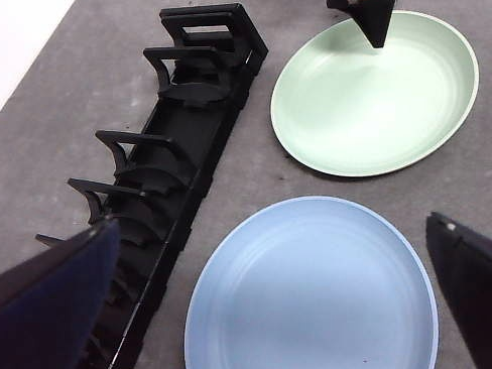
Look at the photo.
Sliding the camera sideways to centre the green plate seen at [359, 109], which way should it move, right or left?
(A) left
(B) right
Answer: (B) right
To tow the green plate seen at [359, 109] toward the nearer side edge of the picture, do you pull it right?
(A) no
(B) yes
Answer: (B) yes
